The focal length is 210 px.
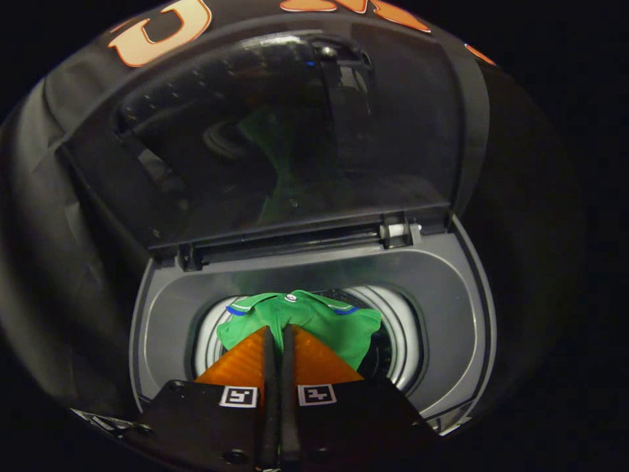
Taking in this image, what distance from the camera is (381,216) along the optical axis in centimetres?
20.3

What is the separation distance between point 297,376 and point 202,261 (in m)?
0.195

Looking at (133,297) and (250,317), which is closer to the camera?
(250,317)

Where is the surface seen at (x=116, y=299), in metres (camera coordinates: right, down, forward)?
(-0.563, 0.219, 0.379)

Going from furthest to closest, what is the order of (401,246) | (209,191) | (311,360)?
(401,246) > (209,191) > (311,360)

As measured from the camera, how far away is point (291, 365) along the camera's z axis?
0.084 m

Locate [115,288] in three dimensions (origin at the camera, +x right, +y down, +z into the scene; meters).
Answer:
(-0.566, 0.177, 0.385)

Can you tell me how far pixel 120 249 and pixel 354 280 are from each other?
657mm

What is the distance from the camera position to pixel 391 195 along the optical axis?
0.609ft

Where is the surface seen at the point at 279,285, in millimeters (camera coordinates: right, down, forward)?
(-40, 66, 239)

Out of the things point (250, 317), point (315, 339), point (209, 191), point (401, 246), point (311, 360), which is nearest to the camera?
point (311, 360)

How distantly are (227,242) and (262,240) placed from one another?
0.127 feet

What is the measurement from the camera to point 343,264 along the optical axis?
21.2 centimetres

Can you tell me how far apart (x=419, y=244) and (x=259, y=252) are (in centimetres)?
17.3

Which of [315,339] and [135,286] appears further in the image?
[135,286]

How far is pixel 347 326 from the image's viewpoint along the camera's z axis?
0.455 ft

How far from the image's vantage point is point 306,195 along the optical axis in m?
0.183

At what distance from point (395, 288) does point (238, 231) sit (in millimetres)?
199

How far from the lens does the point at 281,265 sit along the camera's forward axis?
21.1 centimetres

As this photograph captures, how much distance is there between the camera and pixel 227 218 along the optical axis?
0.194 metres

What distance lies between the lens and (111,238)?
400 mm

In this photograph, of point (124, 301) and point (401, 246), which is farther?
point (124, 301)
